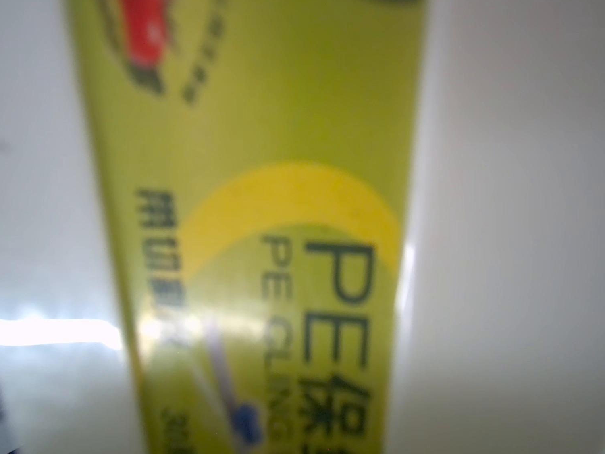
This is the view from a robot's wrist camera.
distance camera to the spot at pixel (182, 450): 49 mm
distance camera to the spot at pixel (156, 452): 50 mm
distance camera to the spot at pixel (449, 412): 43 mm
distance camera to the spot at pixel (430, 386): 42 mm
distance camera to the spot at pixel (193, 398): 46 mm
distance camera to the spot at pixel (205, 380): 45 mm
